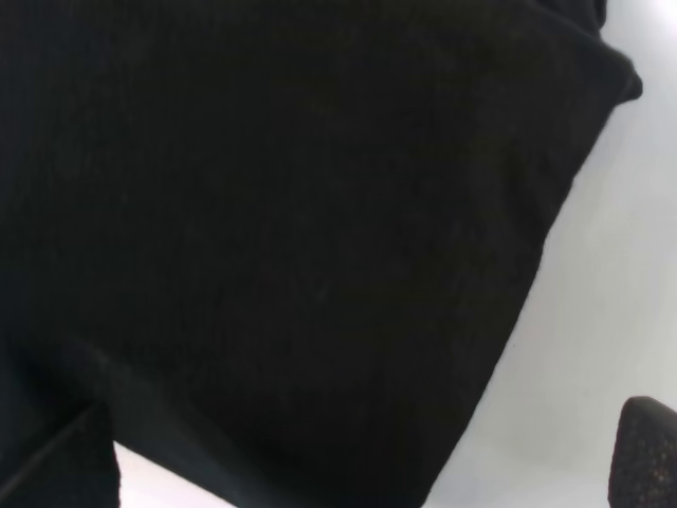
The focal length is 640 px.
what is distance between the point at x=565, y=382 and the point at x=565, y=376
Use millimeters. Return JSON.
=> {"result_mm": 2}
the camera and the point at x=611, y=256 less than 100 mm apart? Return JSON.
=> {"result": false}
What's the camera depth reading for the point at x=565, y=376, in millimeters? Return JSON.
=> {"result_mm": 172}
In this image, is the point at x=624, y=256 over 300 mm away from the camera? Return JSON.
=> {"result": false}
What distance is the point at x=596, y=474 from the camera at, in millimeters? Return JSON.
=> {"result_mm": 178}
